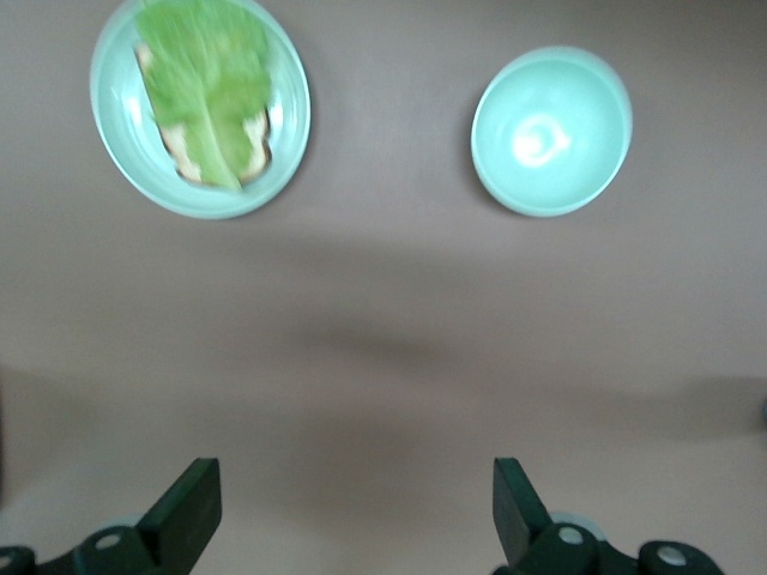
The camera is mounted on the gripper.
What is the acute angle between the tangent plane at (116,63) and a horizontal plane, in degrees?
18 degrees.

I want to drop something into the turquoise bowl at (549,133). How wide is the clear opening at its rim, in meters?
0.130m.

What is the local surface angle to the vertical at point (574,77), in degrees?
35 degrees.

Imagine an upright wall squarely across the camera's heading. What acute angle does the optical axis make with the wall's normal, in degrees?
77 degrees.

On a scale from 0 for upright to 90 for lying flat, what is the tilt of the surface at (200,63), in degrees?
82 degrees.

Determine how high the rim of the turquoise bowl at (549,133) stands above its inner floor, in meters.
0.044m.

